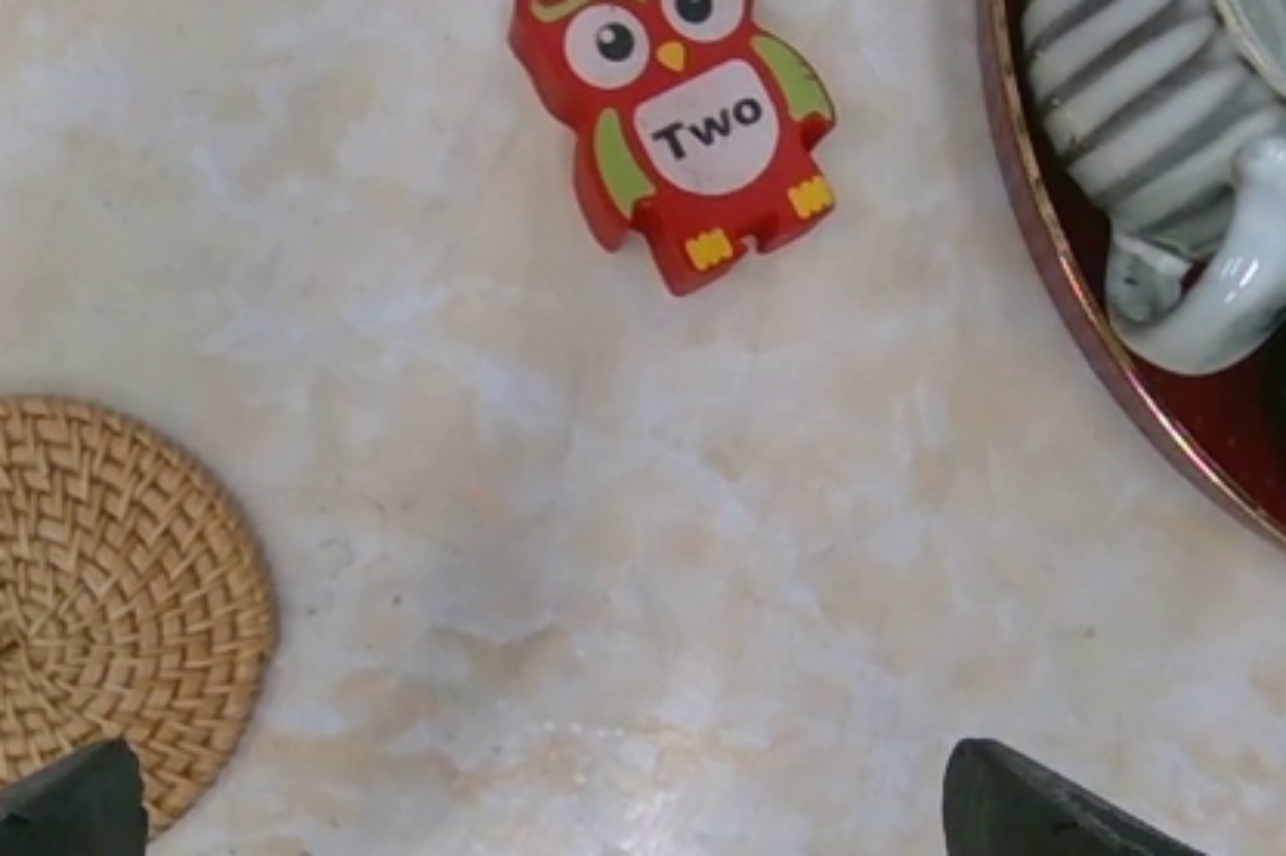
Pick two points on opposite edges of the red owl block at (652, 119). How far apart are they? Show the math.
Physical span ≈ 5.2 cm
Edges: (576, 158), (792, 50)
Span in the image = √((792 - 576)² + (158 - 50)²) = 241 px
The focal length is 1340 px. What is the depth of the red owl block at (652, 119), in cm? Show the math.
Depth = focal length × physical span / span in the image = 1340 × 5.2 / 241 = 28.9 cm
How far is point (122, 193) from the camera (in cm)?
28.1
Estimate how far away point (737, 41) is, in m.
0.28
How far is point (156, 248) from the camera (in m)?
0.28
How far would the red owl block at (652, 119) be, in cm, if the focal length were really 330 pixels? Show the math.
Depth = focal length × physical span / span in the image = 330 × 5.2 / 241 = 7.1 cm
